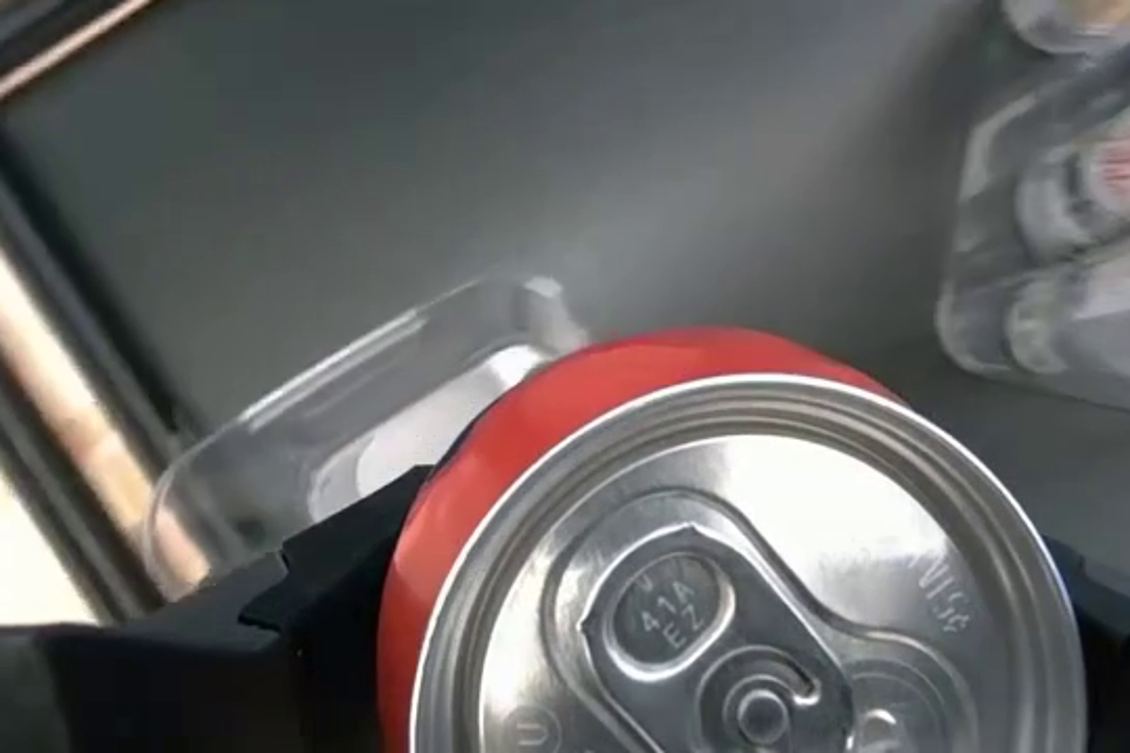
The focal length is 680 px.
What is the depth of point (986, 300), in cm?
34.6
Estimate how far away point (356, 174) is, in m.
0.340
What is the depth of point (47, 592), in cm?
32.6
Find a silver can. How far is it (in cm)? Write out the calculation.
Pixel: (754, 578)
Opposite edges: (457, 563), (1051, 563)
Size in the image = 1051 − 457 = 594 px
Real size ≈ 5.9 cm
Depth = focal length × real size ÷ size in the image = 680 × 5.9 ÷ 594 = 6.8 cm
